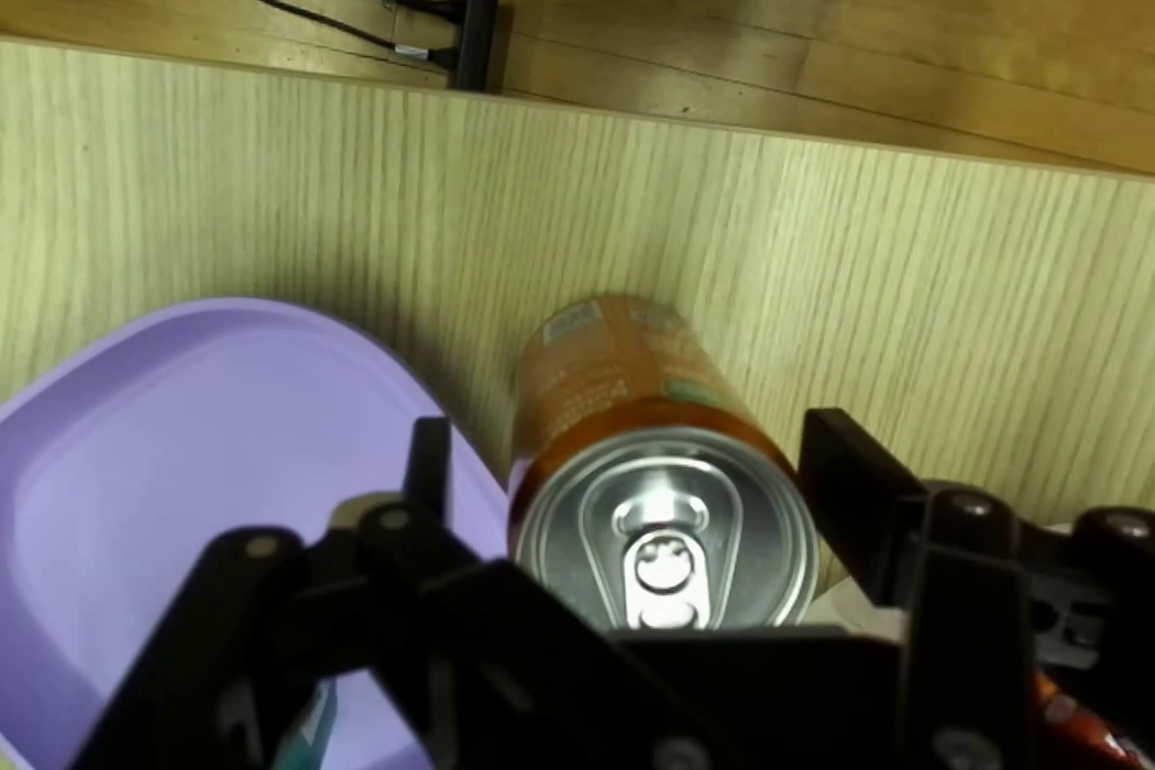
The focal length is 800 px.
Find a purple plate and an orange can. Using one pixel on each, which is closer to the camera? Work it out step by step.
Purple plate: pixel (208, 441), depth ≈ 25.5 cm
Orange can: pixel (655, 472), depth ≈ 14.4 cm
Compare the depths: 14.4 < 25.5
Closer: orange can
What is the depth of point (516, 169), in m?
0.227
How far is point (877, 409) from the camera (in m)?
0.241
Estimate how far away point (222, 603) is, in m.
0.098
